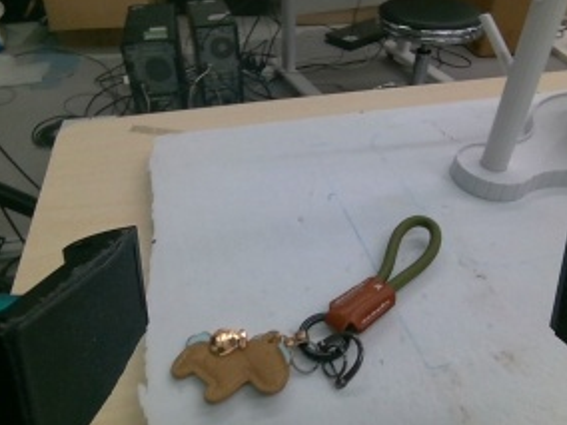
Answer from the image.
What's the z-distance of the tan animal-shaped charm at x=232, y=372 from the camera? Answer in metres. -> 0.210
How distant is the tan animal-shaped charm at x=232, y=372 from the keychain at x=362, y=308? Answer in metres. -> 0.073
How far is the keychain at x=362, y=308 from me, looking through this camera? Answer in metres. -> 0.226
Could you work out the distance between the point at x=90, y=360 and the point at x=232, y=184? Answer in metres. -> 0.266
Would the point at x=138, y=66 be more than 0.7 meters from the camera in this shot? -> Yes.
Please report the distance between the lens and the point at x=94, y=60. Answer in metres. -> 2.208
